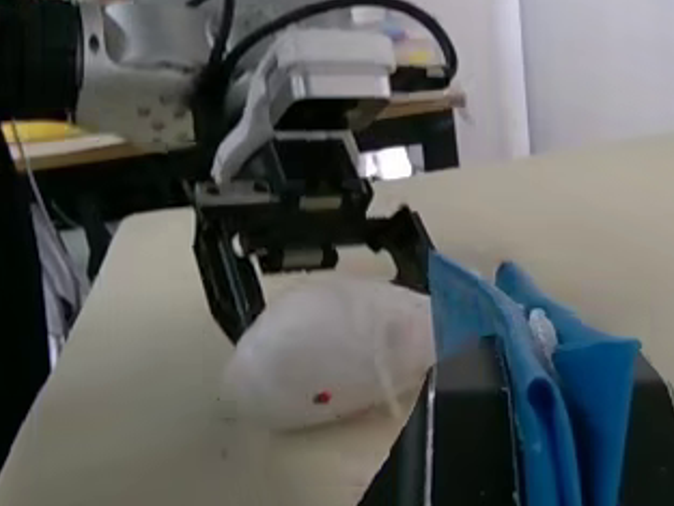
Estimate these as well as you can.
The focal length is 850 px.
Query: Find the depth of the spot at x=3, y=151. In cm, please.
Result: Looks like 90.5 centimeters.
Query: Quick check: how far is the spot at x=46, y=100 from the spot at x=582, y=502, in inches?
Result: Close to 13.7 inches.
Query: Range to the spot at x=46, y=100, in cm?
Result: It's roughly 37.3 centimeters from the lens.
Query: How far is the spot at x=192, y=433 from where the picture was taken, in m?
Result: The depth is 0.336 meters.
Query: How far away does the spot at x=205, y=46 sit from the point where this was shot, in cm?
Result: Somewhere near 37.9 centimeters.
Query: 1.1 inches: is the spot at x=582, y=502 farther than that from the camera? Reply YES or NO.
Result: YES.
